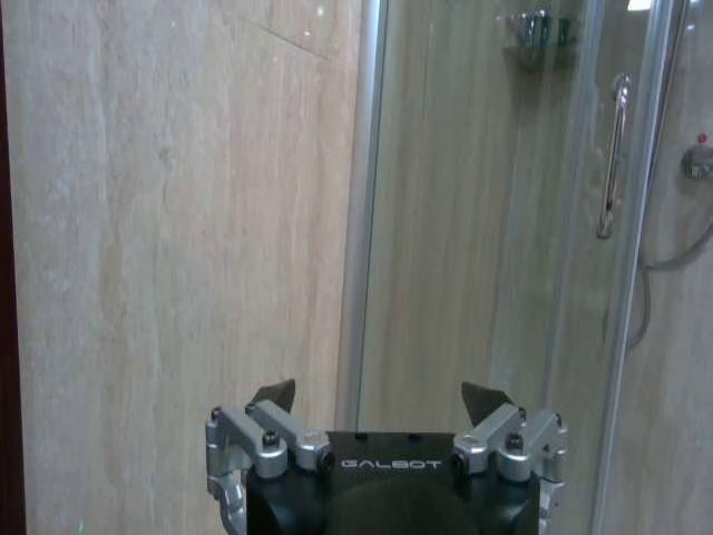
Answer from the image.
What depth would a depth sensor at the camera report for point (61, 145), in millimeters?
392
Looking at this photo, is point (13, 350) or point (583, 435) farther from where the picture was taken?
point (583, 435)
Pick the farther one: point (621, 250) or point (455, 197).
point (455, 197)
